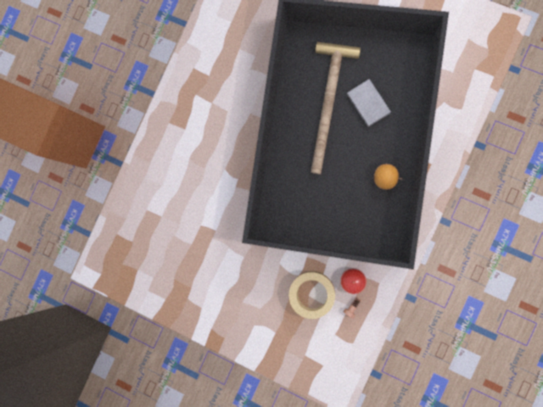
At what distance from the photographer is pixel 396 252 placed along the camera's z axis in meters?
1.310

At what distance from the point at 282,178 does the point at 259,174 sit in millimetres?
97

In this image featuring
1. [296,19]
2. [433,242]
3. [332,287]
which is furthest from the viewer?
[433,242]

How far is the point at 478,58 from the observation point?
4.318 ft

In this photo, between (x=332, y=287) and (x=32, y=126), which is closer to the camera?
(x=332, y=287)

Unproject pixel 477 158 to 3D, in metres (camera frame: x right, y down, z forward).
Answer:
(0.810, -0.179, 2.070)

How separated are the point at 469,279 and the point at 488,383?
401 millimetres

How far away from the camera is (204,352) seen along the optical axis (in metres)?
2.160

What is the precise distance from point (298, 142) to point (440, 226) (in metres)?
0.965

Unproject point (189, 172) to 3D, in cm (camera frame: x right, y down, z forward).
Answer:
(-21.7, -8.2, 139.2)

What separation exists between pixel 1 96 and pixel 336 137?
130.4 cm

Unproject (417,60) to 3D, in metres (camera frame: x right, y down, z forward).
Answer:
(0.370, -0.362, 1.332)

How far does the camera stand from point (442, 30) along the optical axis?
1.213m

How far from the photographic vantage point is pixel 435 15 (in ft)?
3.999

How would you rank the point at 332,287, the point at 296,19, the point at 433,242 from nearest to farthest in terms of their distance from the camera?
the point at 332,287 → the point at 296,19 → the point at 433,242

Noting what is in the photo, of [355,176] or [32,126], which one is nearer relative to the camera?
[355,176]

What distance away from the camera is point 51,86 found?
231.4cm

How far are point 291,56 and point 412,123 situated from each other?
35.7 cm

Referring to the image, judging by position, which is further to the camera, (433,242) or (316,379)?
(433,242)

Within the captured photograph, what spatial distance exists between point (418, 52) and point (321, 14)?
10.43 inches

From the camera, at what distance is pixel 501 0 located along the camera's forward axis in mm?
2094

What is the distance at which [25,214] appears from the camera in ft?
7.523

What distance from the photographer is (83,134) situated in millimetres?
2126
